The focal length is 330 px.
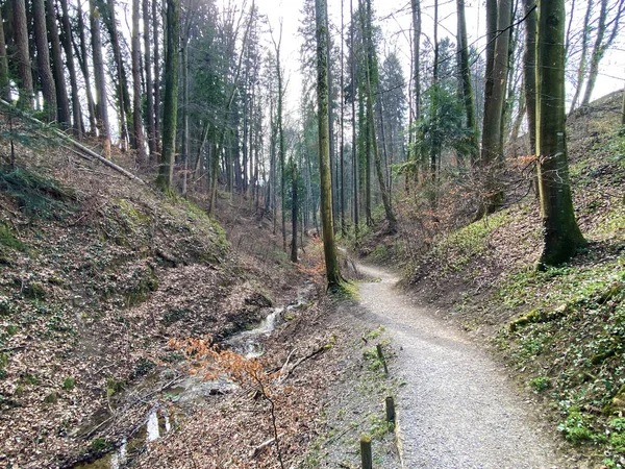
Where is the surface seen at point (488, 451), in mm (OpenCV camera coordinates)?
(1713, 2120, 3229)

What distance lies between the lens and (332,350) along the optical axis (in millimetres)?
7051

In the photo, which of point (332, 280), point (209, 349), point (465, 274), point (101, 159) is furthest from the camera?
point (101, 159)

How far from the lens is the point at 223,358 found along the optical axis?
3957 millimetres

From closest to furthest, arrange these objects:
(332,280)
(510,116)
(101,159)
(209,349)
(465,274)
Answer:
(209,349) → (465,274) → (332,280) → (101,159) → (510,116)

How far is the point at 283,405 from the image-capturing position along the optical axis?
5461 mm

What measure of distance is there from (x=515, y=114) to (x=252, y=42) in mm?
21150

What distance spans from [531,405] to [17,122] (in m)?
10.3

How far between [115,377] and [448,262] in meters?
8.70

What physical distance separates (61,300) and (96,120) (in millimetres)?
14599

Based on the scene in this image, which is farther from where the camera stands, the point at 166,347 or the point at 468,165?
the point at 468,165

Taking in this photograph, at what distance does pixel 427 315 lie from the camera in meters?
7.88

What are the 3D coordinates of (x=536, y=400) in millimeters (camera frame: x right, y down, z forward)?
(2564, 1898, 3779)

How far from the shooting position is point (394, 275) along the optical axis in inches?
595

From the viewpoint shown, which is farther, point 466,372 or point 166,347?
point 166,347

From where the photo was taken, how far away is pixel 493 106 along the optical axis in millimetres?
10656

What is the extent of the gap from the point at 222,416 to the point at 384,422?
131 inches

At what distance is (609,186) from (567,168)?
8.21 ft

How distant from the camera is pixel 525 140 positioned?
14.7 m

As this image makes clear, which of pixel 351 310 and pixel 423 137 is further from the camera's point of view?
pixel 423 137

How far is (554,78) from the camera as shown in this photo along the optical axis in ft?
18.7

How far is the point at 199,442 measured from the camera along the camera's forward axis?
5.29 metres

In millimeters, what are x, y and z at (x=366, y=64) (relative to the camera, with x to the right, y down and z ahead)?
(3271, -10385, 20172)
